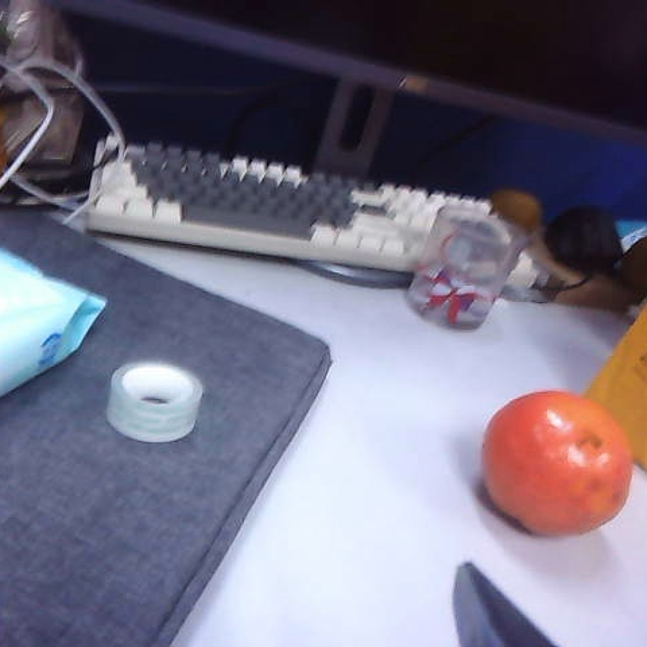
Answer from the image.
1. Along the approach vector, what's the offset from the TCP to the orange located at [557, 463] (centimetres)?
17.7 centimetres
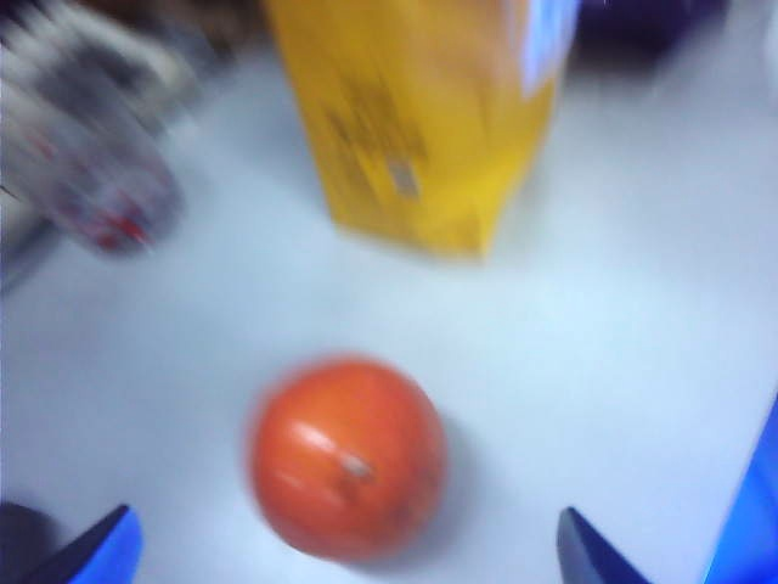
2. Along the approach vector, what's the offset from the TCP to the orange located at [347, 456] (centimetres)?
6.9 centimetres
